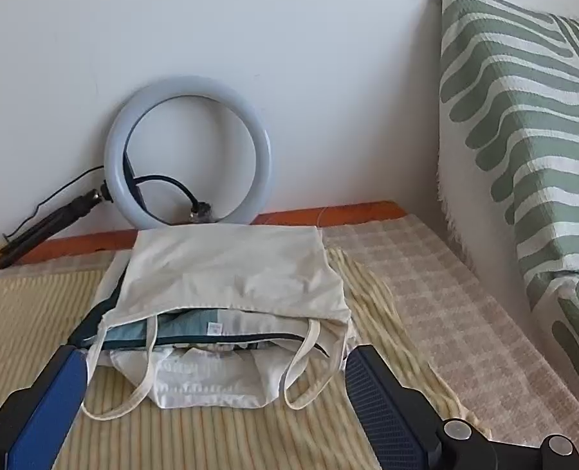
### What's the distance from my viewpoint to the green-and-white striped cushion near <552, 177>? (Unit: inches)
18.5 inches

### The spot at <98, 366> — depth? (Unit: inches)
14.8 inches

### How far do you reckon the green-and-white striped cushion near <552, 177> is from the spot at <35, 355>? (Unit: inches)
28.6 inches

### I need to know: is the spot at <142, 280> over 10 inches from the camera? Reply YES or NO.
YES

